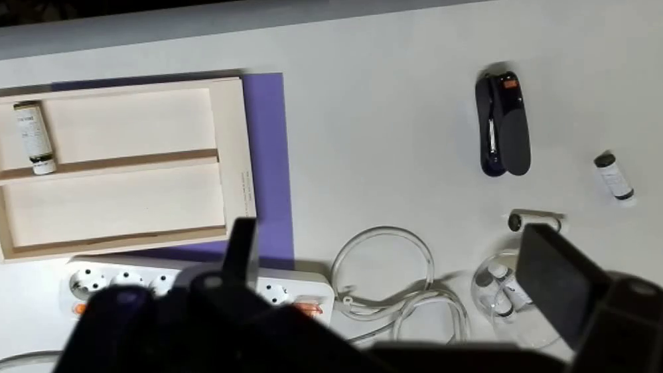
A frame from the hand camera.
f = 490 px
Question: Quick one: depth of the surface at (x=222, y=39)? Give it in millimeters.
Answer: The surface at (x=222, y=39) sits about 554mm away.

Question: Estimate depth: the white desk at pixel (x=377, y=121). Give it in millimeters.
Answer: 613mm from the camera.

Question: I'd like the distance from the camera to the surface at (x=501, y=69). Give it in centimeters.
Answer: Looks like 63.9cm.

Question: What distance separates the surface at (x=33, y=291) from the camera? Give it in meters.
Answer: The camera is 0.557m from the surface at (x=33, y=291).

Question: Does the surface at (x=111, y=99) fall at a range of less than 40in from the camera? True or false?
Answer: true

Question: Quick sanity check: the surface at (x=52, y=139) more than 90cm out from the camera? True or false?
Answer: false

